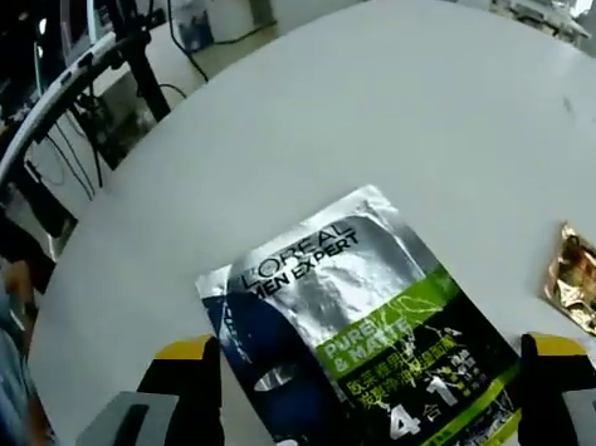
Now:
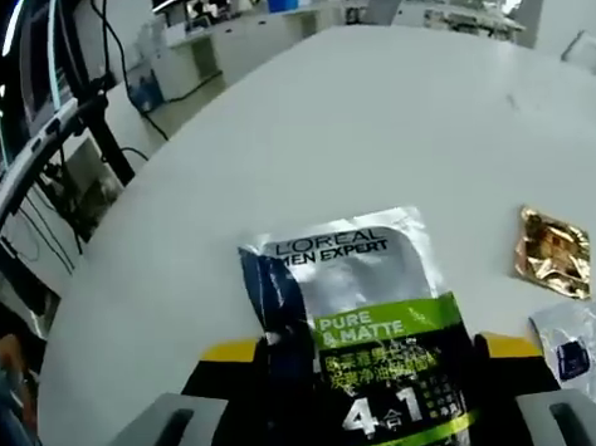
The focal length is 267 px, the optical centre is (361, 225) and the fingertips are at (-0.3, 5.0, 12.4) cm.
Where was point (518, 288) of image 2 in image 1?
[543, 311]
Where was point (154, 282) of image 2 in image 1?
[161, 229]
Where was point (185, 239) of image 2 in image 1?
[200, 189]
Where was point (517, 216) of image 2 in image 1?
[556, 234]
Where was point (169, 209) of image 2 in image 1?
[189, 156]
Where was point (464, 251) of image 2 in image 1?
[496, 260]
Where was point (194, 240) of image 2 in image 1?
[209, 192]
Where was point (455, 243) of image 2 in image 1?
[488, 248]
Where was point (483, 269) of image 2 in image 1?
[513, 286]
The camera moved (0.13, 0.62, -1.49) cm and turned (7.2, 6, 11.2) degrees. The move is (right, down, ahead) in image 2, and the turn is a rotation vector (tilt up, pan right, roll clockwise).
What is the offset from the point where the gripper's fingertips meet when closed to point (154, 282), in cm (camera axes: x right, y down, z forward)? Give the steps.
Match in image 1: (161, 229)
Lens distortion: too large to triangulate
Depth ~ 14.5 cm
Right of the camera ~ -15.0 cm
Down from the camera ~ 4.1 cm
From the fingertips = (right, down, depth) - fingertips = (-15.0, 4.1, 14.5) - (-0.3, 5.0, 12.4) = (-14.7, -0.9, 2.1) cm
Is that point where the fingertips would close? no
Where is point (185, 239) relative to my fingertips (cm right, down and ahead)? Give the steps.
Match in image 1: (200, 189)
Lens distortion: too large to triangulate
Depth ~ 16.9 cm
Right of the camera ~ -13.3 cm
Down from the camera ~ 1.1 cm
From the fingertips = (right, down, depth) - fingertips = (-13.3, 1.1, 16.9) - (-0.3, 5.0, 12.4) = (-13.0, -3.9, 4.5) cm
Is that point where the fingertips would close? no
